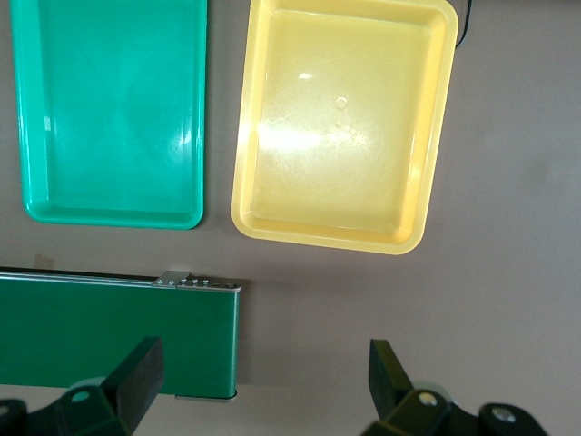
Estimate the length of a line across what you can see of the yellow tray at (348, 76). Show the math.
Real size ≈ 26.3 cm
Edge pixels: (240, 109), (440, 129)
Size in the image = √((440 − 240)² + (129 − 109)²) = 201 px
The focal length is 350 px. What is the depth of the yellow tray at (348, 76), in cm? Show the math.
Depth = focal length × real size / size in the image = 350 × 26.3 / 201 = 45.8 cm
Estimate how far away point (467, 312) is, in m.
0.52
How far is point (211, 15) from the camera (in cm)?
47.0
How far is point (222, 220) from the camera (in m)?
0.51
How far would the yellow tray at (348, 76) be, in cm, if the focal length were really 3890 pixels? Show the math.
Depth = focal length × real size / size in the image = 3890 × 26.3 / 201 = 509.0 cm
